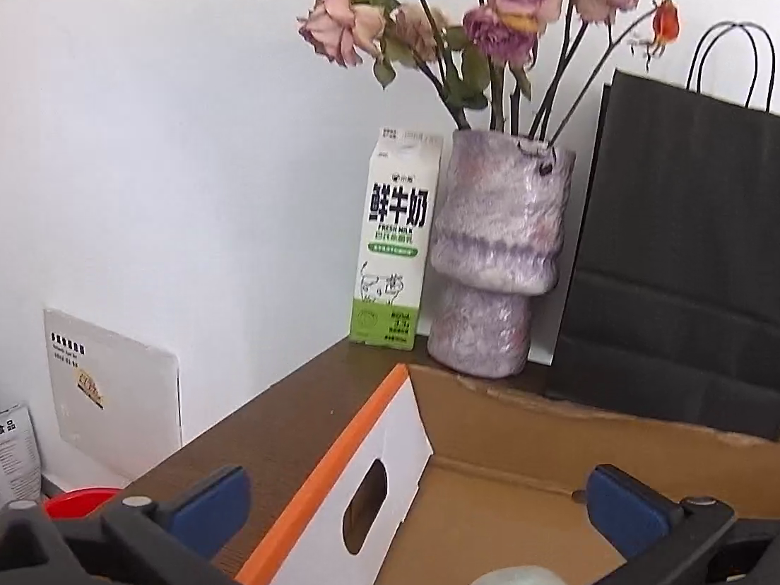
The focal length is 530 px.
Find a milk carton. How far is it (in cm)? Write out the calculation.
Location: (406, 158)
Opposite edges: (380, 345), (409, 131)
Apparent size = √((409 - 380)² + (345 - 131)²) = 216 px
Real size ≈ 23.1 cm
Depth = focal length × real size / apparent size = 530 × 23.1 / 216 = 56.7 cm
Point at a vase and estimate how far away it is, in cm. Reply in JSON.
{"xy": [500, 222], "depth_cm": 47.0}
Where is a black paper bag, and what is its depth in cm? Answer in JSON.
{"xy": [712, 215], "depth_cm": 42.3}
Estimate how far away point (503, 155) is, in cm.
45.2
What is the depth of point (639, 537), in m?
0.10
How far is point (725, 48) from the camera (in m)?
0.44
